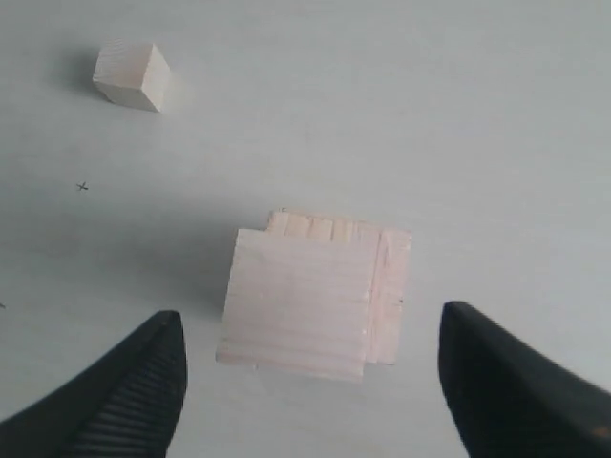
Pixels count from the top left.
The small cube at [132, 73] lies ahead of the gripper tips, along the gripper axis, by 0.264 m.
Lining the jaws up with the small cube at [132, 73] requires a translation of 0.125 m to the left and 0.046 m up.
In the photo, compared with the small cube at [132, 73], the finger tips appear lower.
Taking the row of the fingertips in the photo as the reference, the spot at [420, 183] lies above it.
